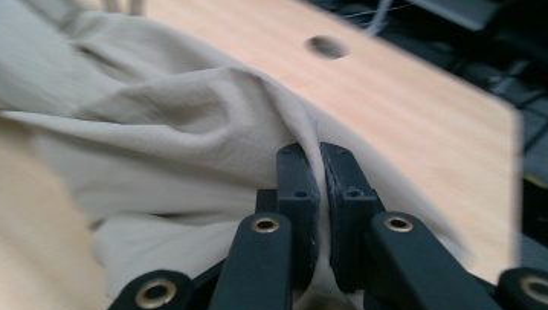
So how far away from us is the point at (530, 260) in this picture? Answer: From the lens, the point at (530, 260) is about 108.2 cm away.
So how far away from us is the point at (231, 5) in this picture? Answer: From the lens, the point at (231, 5) is about 43.3 cm away.
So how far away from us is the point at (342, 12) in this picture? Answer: From the lens, the point at (342, 12) is about 200.3 cm away.
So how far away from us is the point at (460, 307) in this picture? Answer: From the lens, the point at (460, 307) is about 4.8 cm away.
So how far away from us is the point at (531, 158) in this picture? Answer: From the lens, the point at (531, 158) is about 141.9 cm away.
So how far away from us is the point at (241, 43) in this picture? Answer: From the lens, the point at (241, 43) is about 38.0 cm away.
